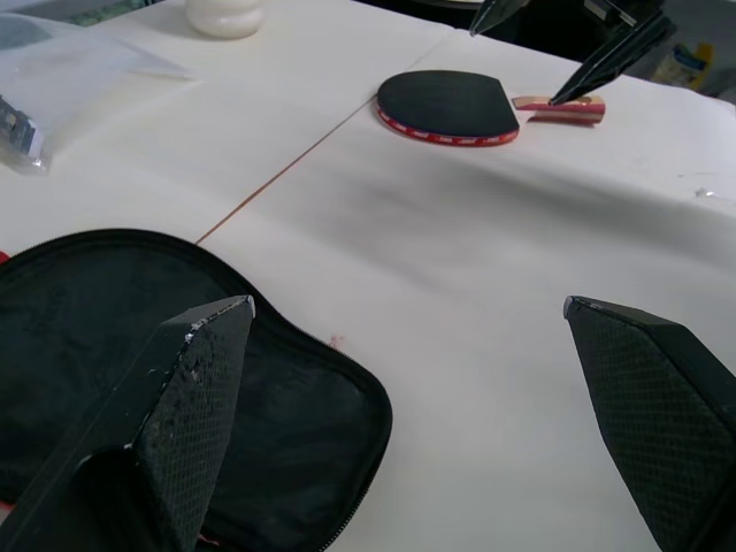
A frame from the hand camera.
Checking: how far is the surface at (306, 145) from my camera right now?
Roughly 16.8in from the viewpoint.
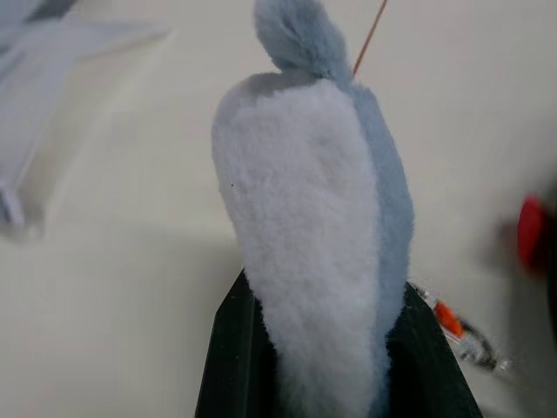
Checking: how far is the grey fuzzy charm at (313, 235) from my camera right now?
Roughly 2.3in from the viewpoint.
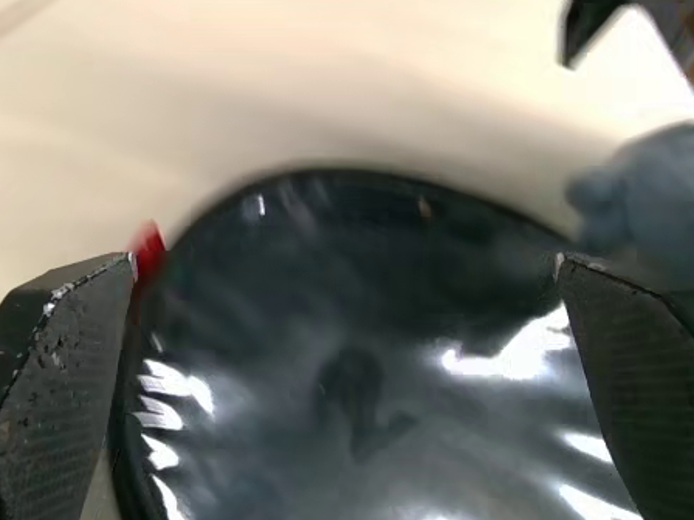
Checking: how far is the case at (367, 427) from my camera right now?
Roughly 6.4in from the viewpoint.
